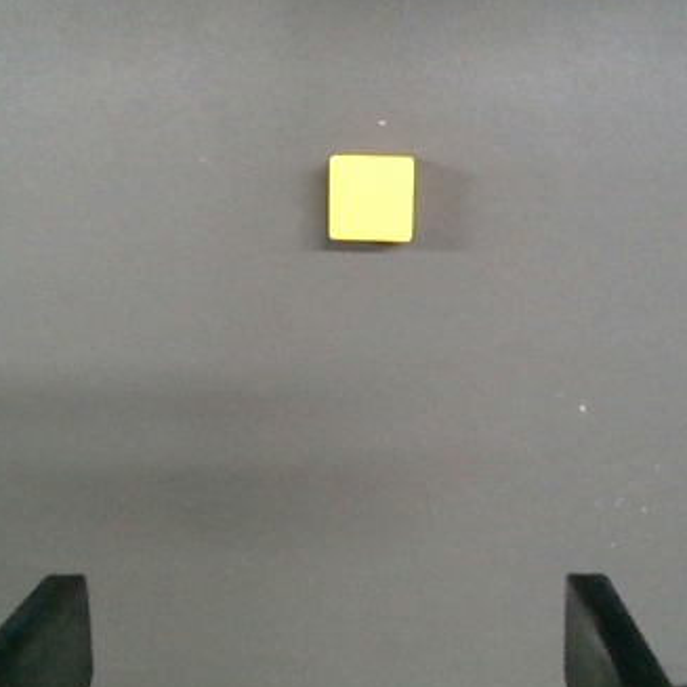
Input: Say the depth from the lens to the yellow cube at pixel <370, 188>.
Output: Looks like 0.486 m.
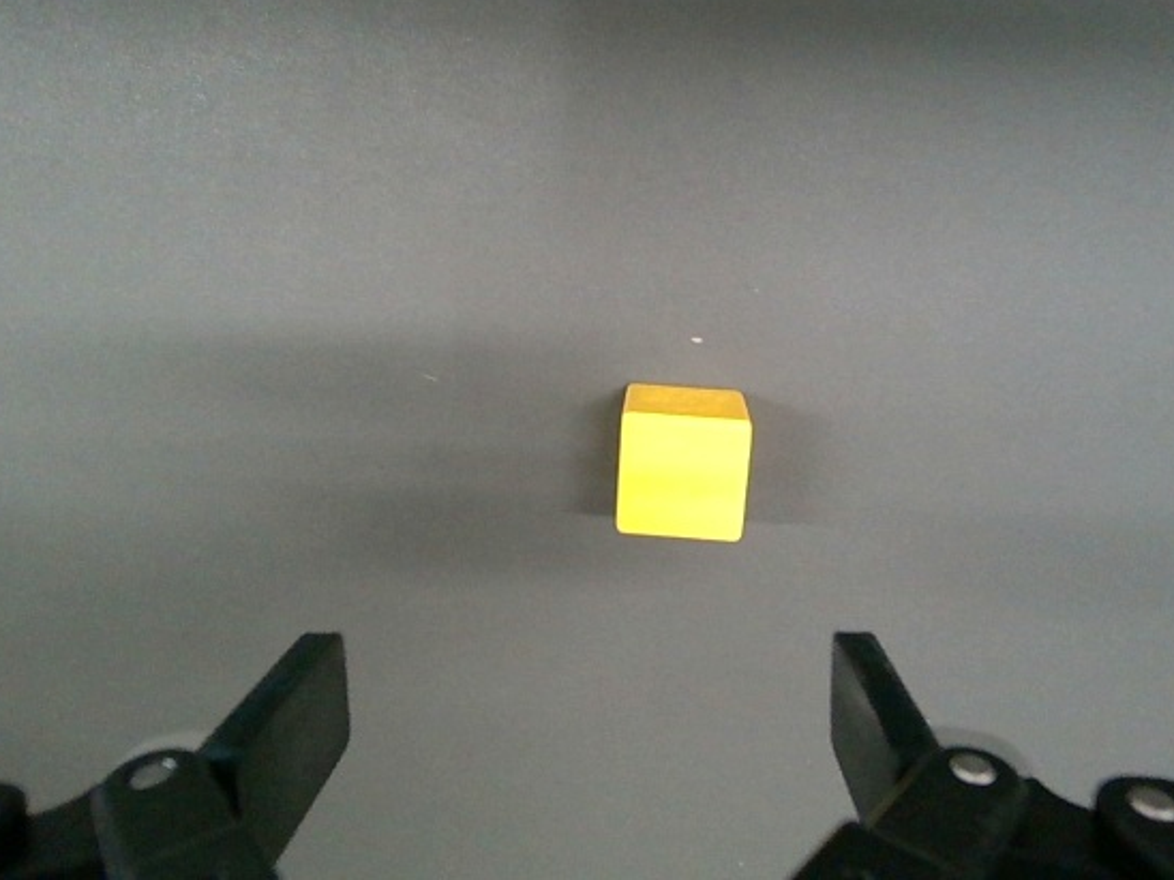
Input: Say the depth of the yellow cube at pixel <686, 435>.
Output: Looks like 0.324 m.
